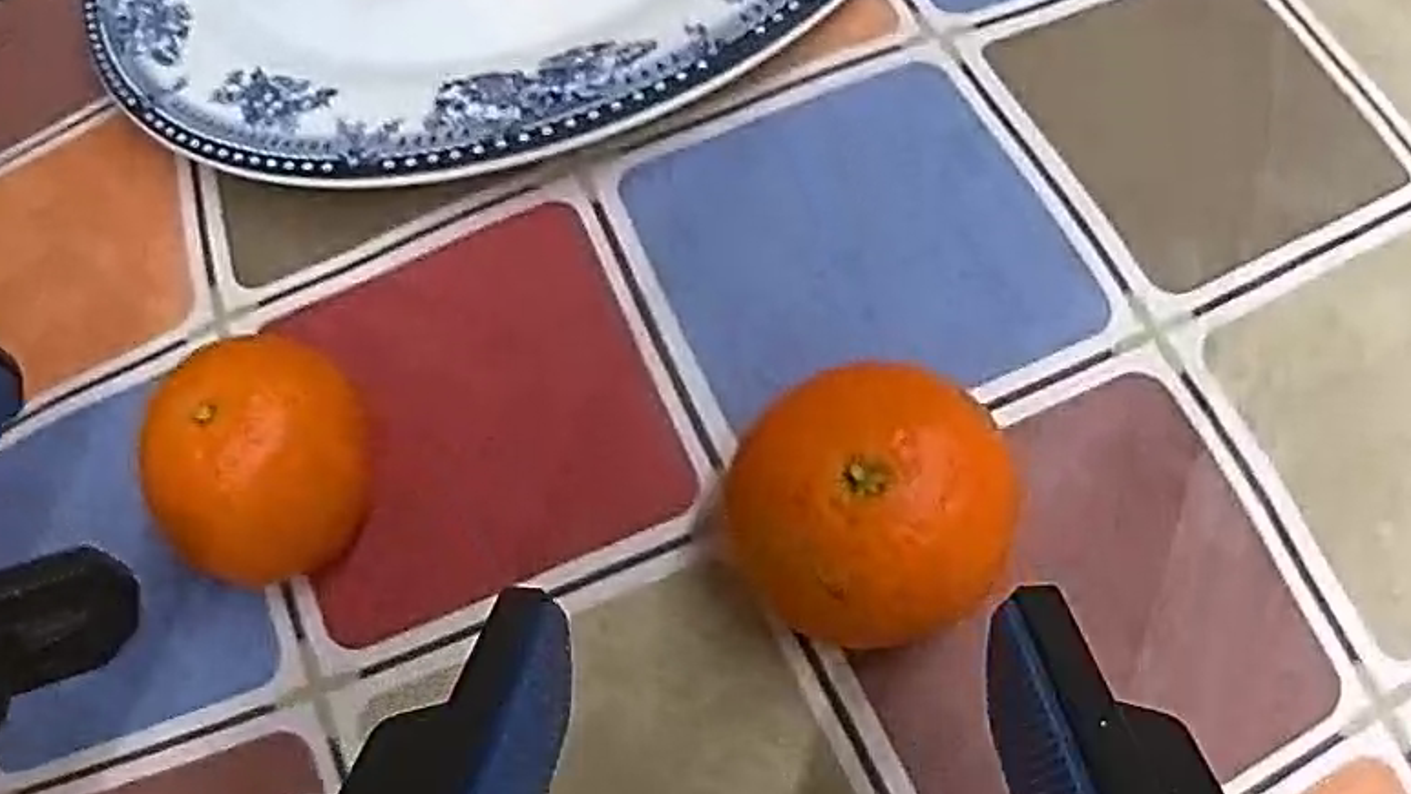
1. Toward the blue-and-white plate near (260, 8): must the orange near (867, 502) shift left or right in the frame? Format: JSON
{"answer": "left"}
2. In terms of width, is the orange near (867, 502) larger than 0.6 in? Format: JSON
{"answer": true}
3. To land on the orange near (867, 502), should the blue-and-white plate near (260, 8) move up or down on screen? Format: JSON
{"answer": "down"}
4. Using the blue-and-white plate near (260, 8) as the baseline, is the orange near (867, 502) closer to the camera or farther from it? Format: JSON
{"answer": "closer"}
